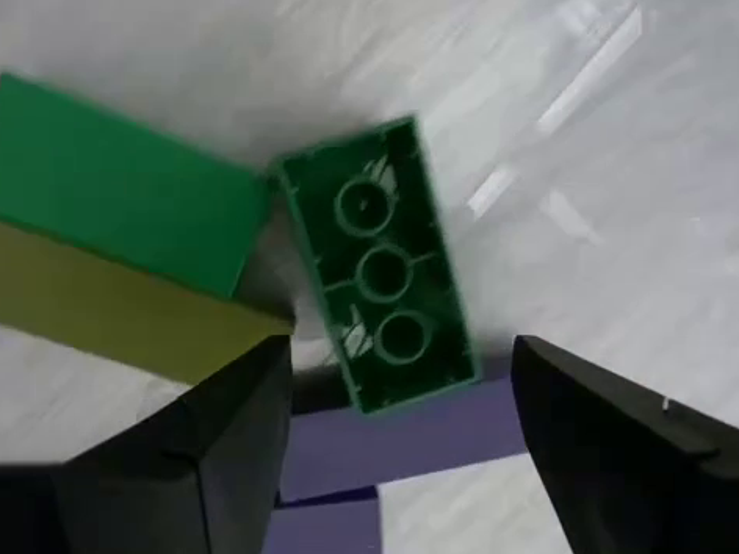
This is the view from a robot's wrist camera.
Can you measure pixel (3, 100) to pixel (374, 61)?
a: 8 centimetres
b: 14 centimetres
a
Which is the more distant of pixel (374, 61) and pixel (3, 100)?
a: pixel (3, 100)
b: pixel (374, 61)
b
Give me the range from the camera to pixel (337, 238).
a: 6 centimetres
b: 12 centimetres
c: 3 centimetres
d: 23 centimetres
b
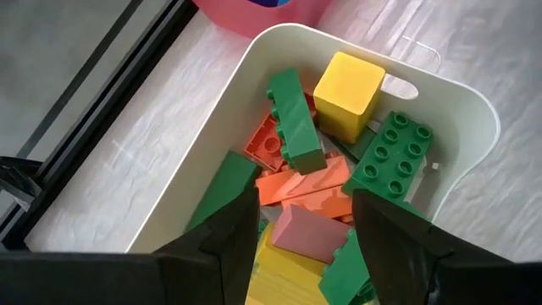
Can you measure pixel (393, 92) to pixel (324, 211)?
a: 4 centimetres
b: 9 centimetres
b
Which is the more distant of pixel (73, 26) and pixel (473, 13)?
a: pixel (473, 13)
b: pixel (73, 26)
b
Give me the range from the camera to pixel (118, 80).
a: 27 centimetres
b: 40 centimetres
a
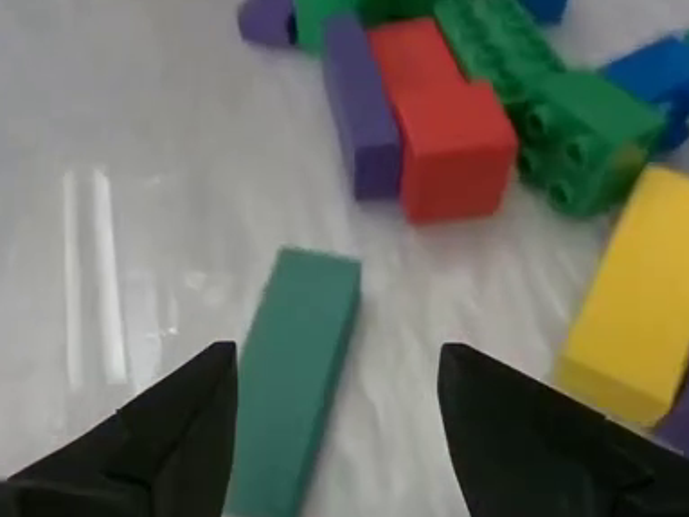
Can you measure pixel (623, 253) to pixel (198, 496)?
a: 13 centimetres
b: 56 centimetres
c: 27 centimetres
a
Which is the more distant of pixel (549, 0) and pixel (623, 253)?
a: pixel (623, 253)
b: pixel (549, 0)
b
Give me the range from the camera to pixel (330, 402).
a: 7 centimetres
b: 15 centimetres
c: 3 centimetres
b
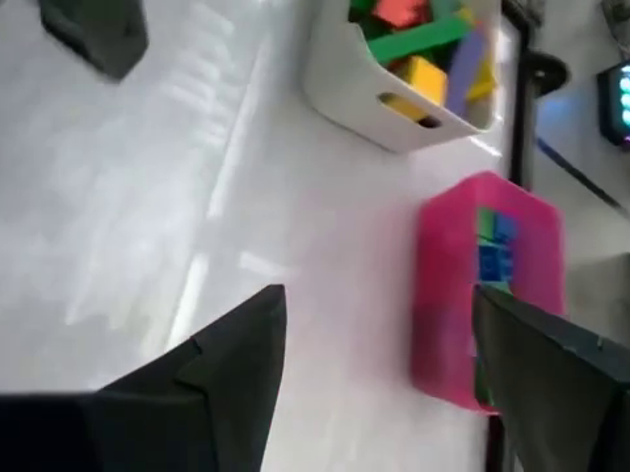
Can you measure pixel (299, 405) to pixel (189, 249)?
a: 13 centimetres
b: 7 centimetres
a
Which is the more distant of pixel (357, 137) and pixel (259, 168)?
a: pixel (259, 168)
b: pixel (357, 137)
b
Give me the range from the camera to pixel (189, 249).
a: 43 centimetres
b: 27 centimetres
b
